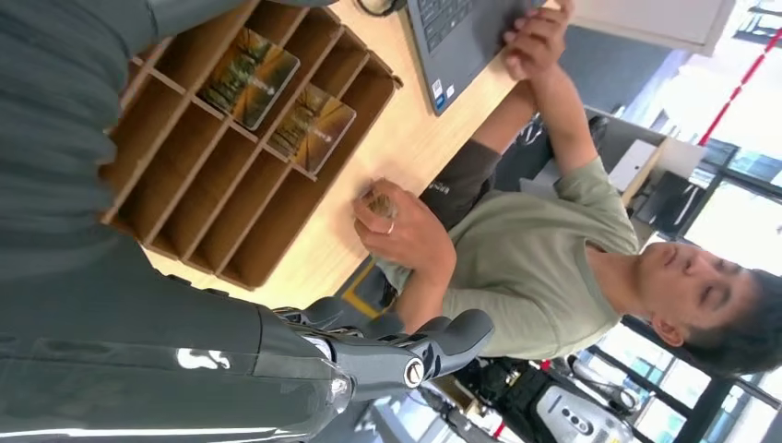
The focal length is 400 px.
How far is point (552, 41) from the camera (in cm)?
57.1
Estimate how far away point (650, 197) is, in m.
2.495
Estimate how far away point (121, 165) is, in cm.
24.9
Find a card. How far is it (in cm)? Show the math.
Location: (318, 119)
Endpoints: (291, 158), (333, 98)
Span in pixels = √((333 - 291)² + (158 - 98)²) = 73 px
Real span ≈ 5.3 cm
Depth = focal length × real span / span in pixels = 400 × 5.3 / 73 = 29.0 cm
